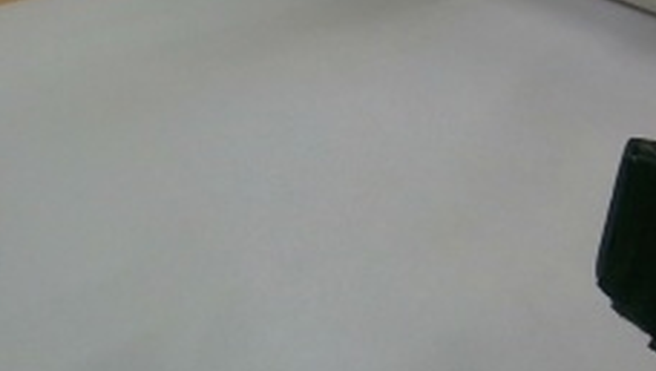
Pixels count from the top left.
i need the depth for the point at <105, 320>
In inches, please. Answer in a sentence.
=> The point at <105, 320> has a depth from the camera of 8.1 inches.
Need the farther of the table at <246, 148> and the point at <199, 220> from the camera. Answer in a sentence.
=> In this photo, of the table at <246, 148> and the point at <199, 220>, the more distant one is the table at <246, 148>.
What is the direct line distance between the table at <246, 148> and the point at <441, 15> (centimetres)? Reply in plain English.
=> Straight-line distance, the table at <246, 148> to the point at <441, 15>: 18.0 centimetres.
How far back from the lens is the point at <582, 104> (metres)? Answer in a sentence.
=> Looking through the camera, the point at <582, 104> is about 0.329 metres away.
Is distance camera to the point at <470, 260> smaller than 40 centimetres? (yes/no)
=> yes
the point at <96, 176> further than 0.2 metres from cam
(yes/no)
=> yes
